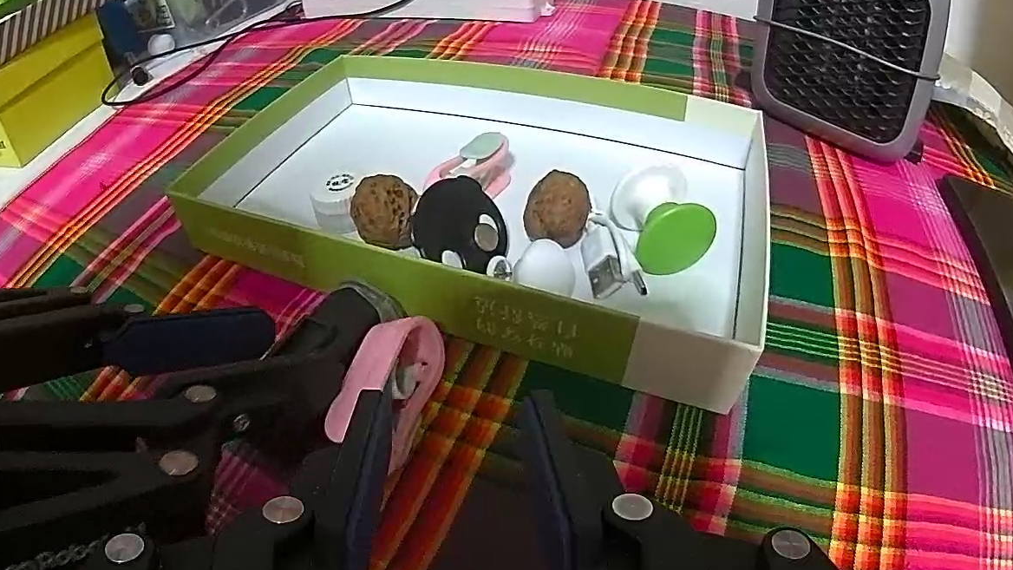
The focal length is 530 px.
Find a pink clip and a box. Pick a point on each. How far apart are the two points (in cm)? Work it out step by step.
Pink clip: at (387, 369), depth ≈ 14.7 cm
Box: at (540, 334), depth ≈ 16.0 cm
Gap in the image plane ≈ 4.6 cm
Depth gap = 16.0 − 14.7 = 1.3 cm
Distance = √(gap in the image plane² + depth gap²) = √(4.6² + 1.3²) = 4.8 cm
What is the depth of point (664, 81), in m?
0.31
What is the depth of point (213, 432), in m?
0.10
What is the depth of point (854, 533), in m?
0.11
